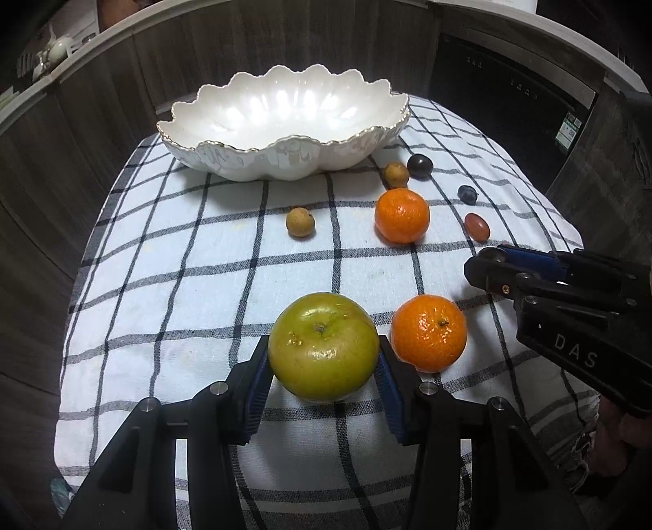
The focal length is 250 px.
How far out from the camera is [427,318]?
12.3cm

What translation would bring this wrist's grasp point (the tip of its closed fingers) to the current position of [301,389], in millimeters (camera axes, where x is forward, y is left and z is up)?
(-45, 8, -7)

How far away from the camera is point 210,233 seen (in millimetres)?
196

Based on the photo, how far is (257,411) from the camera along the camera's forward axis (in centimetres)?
7.6

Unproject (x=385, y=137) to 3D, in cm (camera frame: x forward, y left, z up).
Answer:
(19.8, -5.8, 12.7)

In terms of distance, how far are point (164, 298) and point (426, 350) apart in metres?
0.18

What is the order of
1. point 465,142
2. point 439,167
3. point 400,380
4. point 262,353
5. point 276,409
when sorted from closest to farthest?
point 400,380 → point 262,353 → point 276,409 → point 439,167 → point 465,142

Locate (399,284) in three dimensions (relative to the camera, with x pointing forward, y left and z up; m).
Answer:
(0.172, -0.054, -0.005)

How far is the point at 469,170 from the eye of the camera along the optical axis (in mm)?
249

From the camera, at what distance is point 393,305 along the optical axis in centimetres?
16.3

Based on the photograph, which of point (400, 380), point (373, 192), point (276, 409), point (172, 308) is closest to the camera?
point (400, 380)

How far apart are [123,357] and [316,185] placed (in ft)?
0.74

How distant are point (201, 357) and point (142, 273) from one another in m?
0.10

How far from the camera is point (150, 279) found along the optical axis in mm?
171

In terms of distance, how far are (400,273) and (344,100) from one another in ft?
0.92

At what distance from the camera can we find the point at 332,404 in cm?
13.0

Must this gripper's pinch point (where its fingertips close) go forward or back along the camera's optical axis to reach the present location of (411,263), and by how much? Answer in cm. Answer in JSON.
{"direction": "forward", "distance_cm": 5.1}

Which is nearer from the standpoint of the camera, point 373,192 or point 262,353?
point 262,353

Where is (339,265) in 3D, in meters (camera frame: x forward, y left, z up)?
(0.181, -0.012, 0.009)

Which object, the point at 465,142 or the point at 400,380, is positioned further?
the point at 465,142

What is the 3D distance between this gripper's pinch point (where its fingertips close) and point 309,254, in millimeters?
76

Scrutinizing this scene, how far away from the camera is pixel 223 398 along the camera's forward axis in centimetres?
6.8

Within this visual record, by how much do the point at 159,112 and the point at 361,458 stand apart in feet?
3.31

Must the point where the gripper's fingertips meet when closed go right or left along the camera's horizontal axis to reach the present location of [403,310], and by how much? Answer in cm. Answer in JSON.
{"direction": "right", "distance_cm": 4.5}

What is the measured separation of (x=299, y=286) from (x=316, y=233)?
0.05 meters

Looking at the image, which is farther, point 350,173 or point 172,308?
point 350,173

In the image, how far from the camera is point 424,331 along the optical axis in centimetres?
12.0
